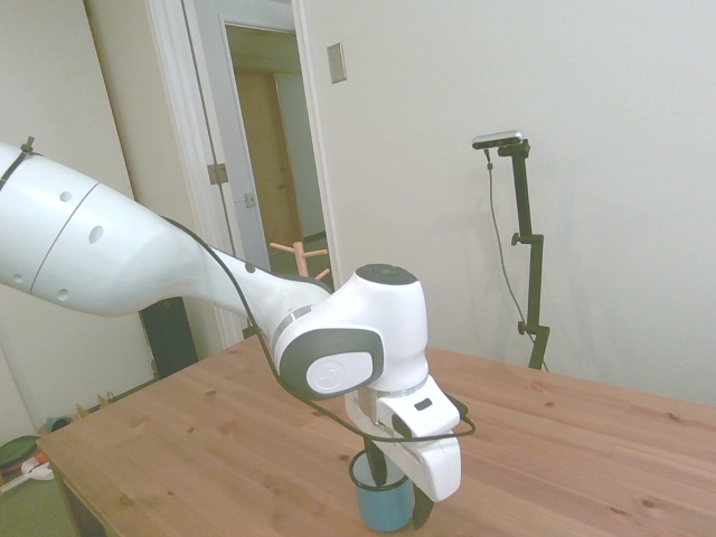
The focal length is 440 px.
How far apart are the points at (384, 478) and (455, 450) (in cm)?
19.5
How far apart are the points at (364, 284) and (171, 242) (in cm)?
19.0
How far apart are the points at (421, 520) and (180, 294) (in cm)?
40.3
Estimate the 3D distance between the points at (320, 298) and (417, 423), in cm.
17.4
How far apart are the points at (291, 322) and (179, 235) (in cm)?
14.0
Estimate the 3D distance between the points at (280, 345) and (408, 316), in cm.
13.7
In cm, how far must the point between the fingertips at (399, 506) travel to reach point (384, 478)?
4.3
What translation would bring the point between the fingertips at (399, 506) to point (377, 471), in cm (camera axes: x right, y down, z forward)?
-3.0, -4.0, 1.7
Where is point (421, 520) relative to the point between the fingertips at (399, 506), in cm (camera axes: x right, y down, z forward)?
2.2, -1.0, -5.3
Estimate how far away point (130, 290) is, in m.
0.370
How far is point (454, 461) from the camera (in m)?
0.486
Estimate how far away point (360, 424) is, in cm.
60.7
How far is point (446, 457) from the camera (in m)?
0.480
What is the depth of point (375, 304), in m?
0.459
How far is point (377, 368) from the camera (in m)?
0.464
